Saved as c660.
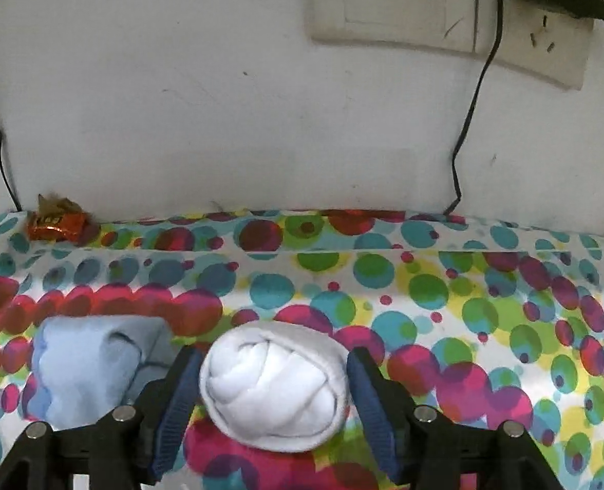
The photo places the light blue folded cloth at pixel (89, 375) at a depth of 95 mm.
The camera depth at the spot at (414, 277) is 175 mm.
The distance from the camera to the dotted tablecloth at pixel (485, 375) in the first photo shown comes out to 131 mm.
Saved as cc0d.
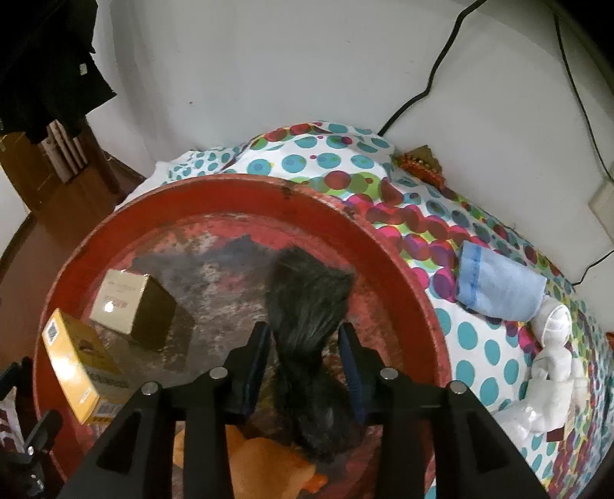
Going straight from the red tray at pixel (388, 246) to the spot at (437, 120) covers 194 mm.
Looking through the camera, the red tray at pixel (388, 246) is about 151 mm away.
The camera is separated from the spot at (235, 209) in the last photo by 208 mm.
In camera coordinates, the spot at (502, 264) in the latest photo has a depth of 151 mm.
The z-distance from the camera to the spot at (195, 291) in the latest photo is 171 mm.
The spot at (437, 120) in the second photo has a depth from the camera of 205 mm.
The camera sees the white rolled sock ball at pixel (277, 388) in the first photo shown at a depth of 91 mm.
